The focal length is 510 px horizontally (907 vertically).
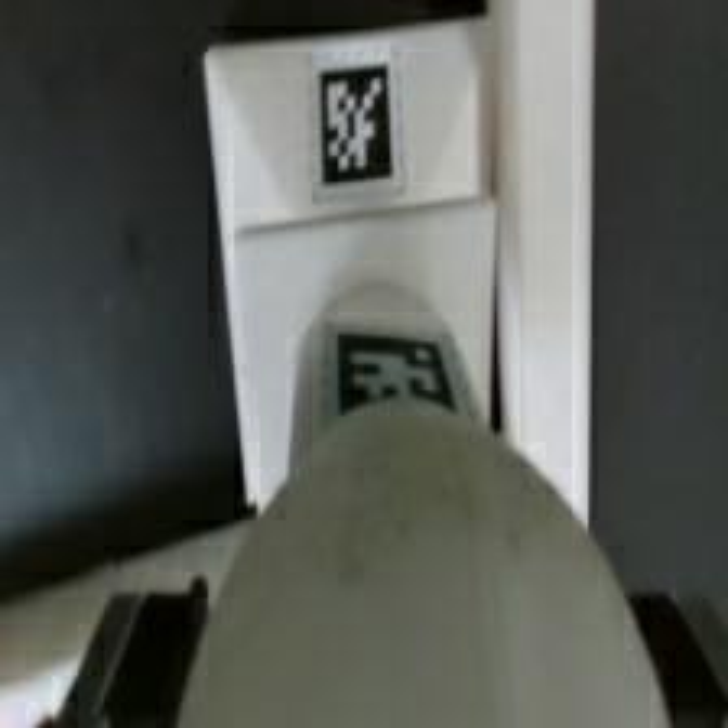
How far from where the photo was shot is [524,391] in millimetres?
158

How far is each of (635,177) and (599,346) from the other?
1.40 inches

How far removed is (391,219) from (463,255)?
21mm

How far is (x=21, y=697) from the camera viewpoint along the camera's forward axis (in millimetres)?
164

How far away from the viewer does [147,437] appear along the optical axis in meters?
0.19

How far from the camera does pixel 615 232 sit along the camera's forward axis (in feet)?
0.59

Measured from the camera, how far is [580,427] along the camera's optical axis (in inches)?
6.34

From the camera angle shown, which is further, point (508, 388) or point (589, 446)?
point (589, 446)

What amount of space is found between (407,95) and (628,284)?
3.69 inches

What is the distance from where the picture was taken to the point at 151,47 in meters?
0.16

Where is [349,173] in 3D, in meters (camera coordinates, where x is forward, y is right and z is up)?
(0.148, -0.006, 0.030)

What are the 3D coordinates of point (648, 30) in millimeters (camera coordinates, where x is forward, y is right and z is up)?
(165, 89, 59)

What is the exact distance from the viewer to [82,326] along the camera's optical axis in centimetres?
17.6

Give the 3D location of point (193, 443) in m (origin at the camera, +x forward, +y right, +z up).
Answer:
(0.188, -0.064, -0.018)

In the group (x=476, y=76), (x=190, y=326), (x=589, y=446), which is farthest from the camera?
(x=589, y=446)

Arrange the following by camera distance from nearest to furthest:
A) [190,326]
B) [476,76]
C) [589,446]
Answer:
1. [476,76]
2. [190,326]
3. [589,446]

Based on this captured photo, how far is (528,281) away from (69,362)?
153mm

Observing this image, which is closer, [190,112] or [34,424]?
[190,112]

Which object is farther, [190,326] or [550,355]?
[190,326]

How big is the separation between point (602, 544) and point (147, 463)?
178 mm

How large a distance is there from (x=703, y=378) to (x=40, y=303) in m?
0.24

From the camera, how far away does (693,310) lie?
7.42 inches

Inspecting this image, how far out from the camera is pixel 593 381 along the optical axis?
0.631ft
